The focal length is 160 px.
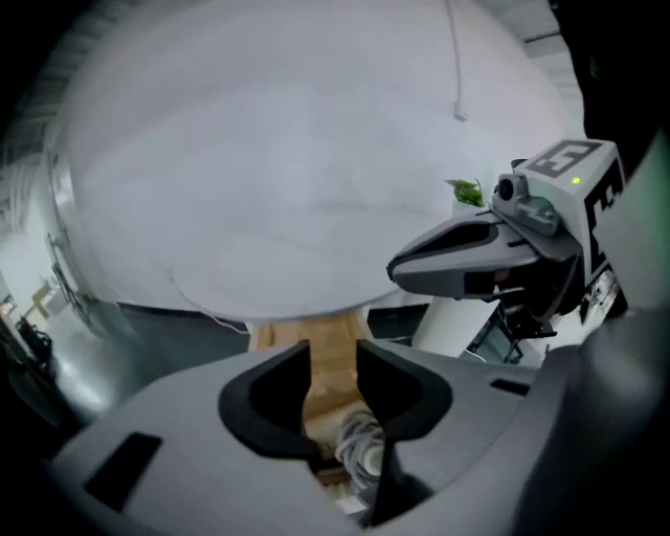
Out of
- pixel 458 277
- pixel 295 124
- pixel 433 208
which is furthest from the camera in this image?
pixel 433 208

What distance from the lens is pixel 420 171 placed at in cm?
66.7

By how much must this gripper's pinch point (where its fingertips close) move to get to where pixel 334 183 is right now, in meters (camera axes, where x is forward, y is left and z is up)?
(0.591, 0.010, 0.444)

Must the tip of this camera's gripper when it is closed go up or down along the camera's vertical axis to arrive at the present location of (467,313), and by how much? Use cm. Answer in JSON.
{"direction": "down", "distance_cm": 16.1}

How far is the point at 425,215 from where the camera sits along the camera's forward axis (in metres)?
0.76

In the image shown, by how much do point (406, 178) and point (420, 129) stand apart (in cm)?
27.2

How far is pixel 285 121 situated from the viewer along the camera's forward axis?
54.8 centimetres

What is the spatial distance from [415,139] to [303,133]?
0.54 meters

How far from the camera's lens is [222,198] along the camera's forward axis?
2.260ft

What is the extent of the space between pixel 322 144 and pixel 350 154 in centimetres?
13.2

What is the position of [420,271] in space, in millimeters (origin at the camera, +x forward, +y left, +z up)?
(150, -87, -6)

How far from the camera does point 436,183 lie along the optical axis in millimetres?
697

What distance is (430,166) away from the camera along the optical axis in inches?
25.83

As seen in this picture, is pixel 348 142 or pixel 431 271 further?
pixel 348 142

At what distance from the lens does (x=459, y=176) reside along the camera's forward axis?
664 mm

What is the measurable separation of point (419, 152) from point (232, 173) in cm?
93.2

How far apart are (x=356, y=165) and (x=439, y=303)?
76.3 cm

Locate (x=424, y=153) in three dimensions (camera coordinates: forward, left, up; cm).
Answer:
(63.1, -45.0, 56.6)

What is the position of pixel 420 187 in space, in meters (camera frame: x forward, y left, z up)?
(0.708, -0.440, 0.402)

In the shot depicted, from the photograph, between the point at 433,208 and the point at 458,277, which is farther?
the point at 433,208

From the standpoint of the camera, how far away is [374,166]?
66.2 cm

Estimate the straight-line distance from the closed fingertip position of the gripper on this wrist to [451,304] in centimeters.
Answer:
72.8

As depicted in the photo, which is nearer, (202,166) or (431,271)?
(431,271)

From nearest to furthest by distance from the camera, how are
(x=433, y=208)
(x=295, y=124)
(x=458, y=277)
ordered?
1. (x=458, y=277)
2. (x=295, y=124)
3. (x=433, y=208)

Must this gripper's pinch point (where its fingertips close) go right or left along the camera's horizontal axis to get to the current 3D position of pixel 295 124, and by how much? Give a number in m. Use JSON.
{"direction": "left", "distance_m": 0.185}

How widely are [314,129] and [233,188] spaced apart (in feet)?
1.60

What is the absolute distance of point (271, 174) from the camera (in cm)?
66.3
